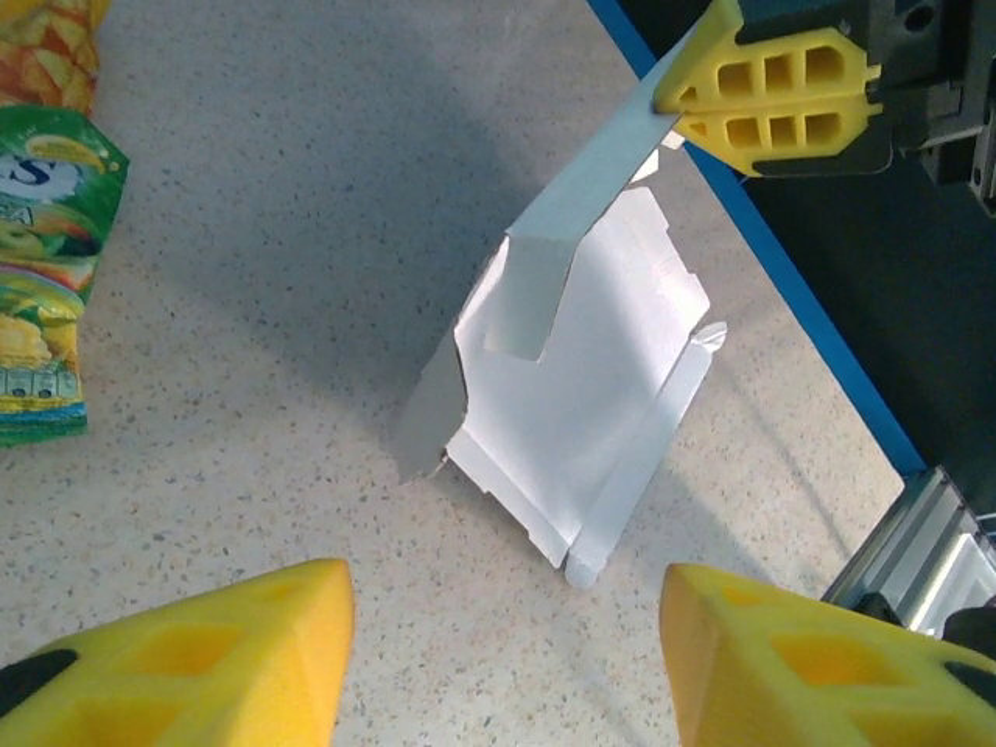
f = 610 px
fingertips to the paper box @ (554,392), forward component along the gripper's pointing direction only? Answer: ~287 mm
Lateral offset direction of the paper box relative to the TCP: left or right? Answer: right
left or right of the jaws: the green packet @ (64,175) Answer: left
How far forward must the end effector still travel before its fingertips draw even with the green packet? Answer: ~226 mm
